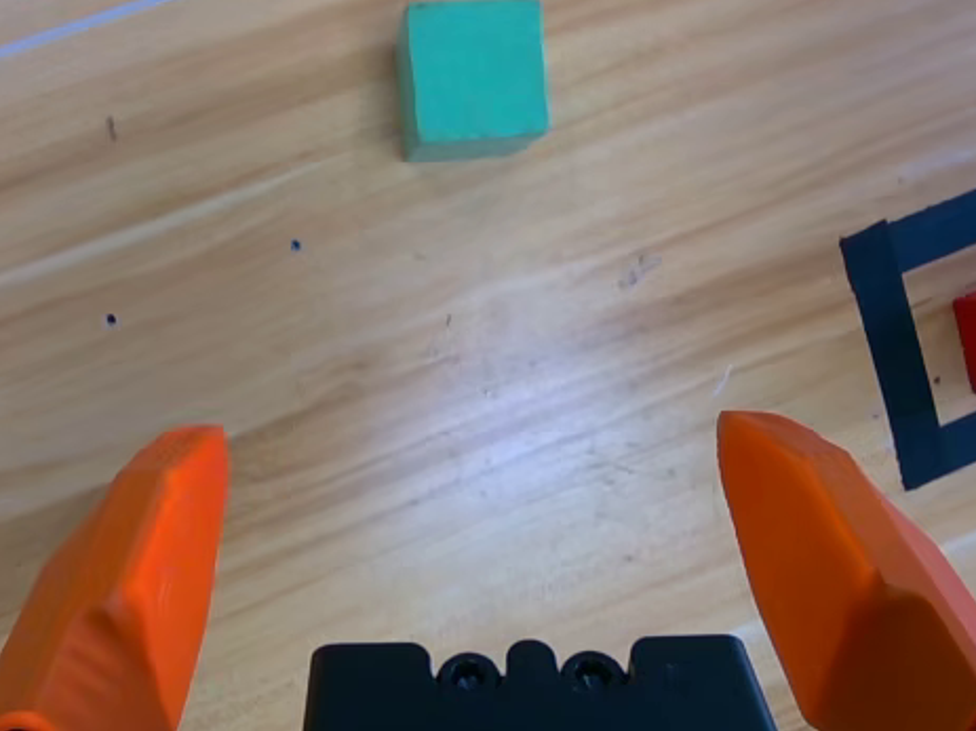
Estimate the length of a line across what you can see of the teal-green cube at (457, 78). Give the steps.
True span ≈ 4.2 cm
Opposite edges: (402, 83), (545, 72)
Span in pixels = sqrt((545 - 402)^2 + (83 - 72)^2) = 143 px
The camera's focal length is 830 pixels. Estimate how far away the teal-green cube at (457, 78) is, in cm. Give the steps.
Distance = focal length * true span / span in pixels = 830 * 4.2 / 143 = 24.4 cm
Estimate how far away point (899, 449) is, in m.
0.320
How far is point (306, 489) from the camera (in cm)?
29.4
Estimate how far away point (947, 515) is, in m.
0.326
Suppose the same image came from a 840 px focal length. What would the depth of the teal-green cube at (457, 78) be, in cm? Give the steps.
Distance = focal length * true span / span in pixels = 840 * 4.2 / 143 = 24.7 cm
